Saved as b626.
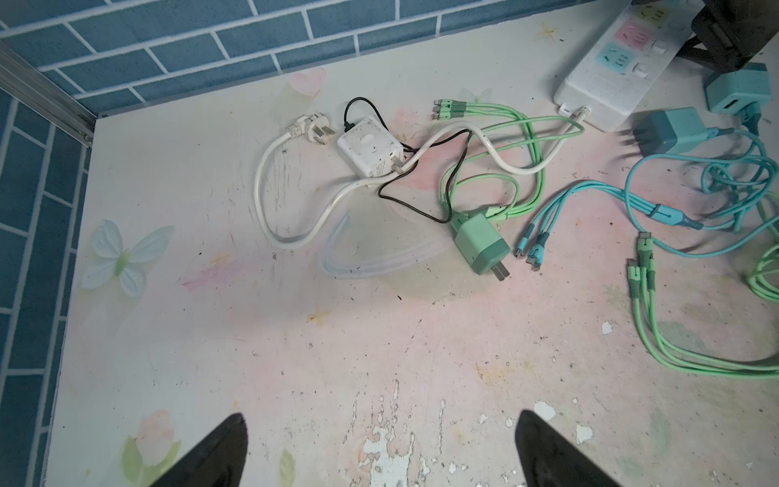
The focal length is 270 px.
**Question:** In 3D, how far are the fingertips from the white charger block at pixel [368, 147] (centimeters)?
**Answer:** About 27.8 cm

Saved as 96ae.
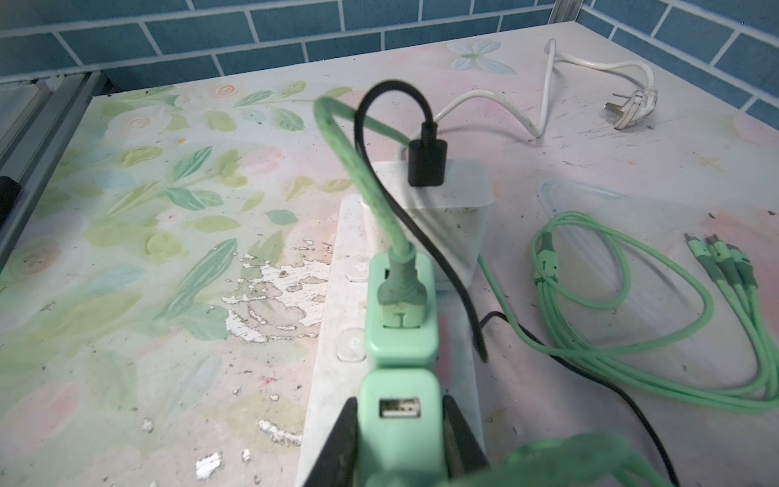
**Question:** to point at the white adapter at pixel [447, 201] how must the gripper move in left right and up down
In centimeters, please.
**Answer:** 2.1 cm right / 5.7 cm up

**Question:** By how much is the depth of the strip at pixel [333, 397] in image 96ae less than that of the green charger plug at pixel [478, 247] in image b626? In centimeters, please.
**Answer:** 14.2 cm

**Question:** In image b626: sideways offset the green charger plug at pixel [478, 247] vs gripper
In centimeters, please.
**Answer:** 9.7 cm right

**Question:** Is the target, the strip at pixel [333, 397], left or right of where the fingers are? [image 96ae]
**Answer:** Left

